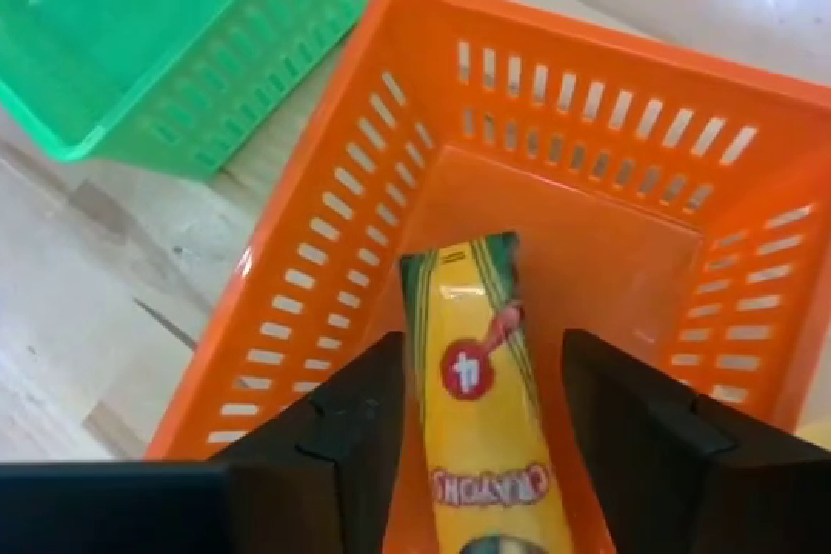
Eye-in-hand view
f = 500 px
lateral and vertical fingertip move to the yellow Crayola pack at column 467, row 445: 6 millimeters left, 19 millimeters down
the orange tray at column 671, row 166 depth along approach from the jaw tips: 39 millimeters
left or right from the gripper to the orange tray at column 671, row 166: right
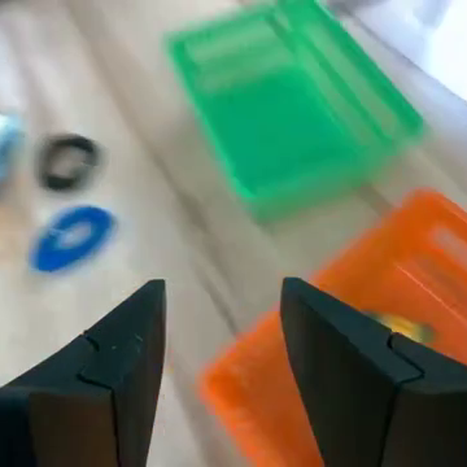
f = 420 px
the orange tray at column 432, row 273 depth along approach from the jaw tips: 121 millimeters
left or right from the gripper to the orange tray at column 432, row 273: right
